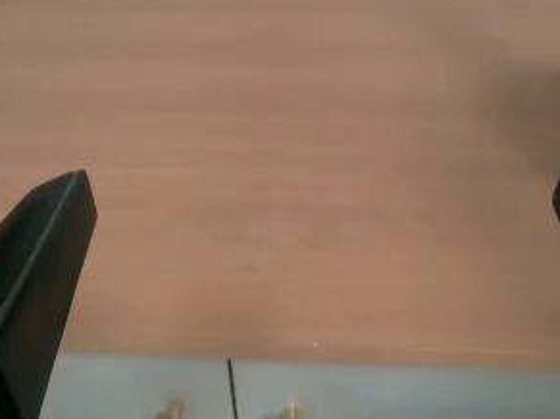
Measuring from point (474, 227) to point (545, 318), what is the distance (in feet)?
0.279

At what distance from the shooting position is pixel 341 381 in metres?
0.386

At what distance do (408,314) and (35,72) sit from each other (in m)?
0.434

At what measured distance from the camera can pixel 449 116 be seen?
0.548 m

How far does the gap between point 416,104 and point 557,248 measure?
7.79 inches

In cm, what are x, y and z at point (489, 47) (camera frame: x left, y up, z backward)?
(-21.9, 17.0, -65.5)

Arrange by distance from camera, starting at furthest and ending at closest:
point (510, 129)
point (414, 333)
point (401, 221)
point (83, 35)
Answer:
1. point (83, 35)
2. point (510, 129)
3. point (401, 221)
4. point (414, 333)

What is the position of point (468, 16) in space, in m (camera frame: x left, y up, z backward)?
(-0.215, 0.221, -0.717)

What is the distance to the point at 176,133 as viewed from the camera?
1.715 ft

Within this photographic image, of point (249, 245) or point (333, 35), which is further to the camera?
point (333, 35)

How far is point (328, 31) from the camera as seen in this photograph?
2.227 feet

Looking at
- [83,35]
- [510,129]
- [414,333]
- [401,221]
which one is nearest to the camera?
[414,333]

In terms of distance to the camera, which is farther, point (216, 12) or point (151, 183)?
point (216, 12)

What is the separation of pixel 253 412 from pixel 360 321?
4.20 inches

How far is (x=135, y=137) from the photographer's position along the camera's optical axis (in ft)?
1.705

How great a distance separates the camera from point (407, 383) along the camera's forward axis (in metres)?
0.386

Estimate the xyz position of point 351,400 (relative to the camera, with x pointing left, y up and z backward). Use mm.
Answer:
(-46, -124, -402)

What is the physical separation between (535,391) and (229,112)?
1.075ft

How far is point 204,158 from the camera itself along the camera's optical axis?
49.6 cm

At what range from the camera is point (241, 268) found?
0.404 metres

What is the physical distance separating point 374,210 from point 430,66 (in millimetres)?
237

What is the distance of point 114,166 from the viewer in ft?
1.601

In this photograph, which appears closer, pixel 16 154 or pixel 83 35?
pixel 16 154
